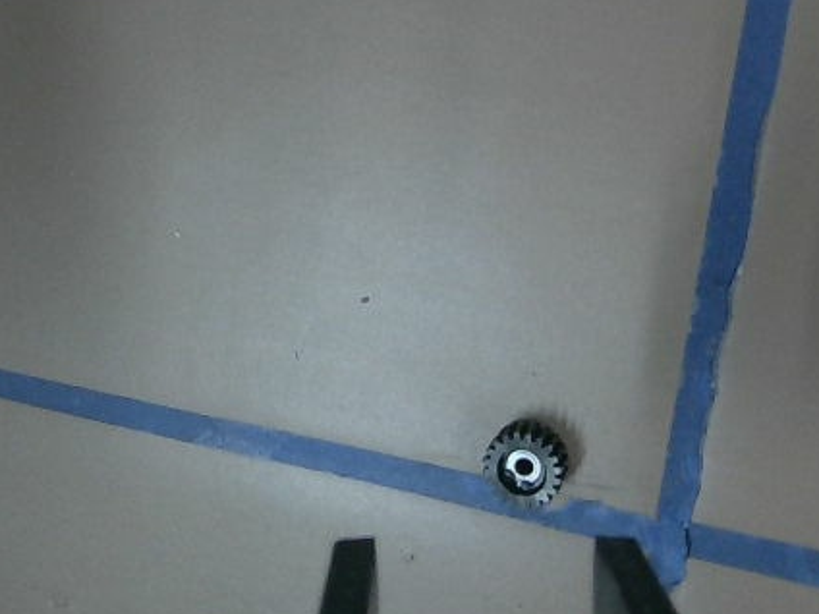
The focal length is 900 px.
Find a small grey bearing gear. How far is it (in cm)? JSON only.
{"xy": [526, 456], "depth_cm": 23.8}
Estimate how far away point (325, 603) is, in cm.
13.4
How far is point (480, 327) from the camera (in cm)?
24.6
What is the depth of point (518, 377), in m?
0.244
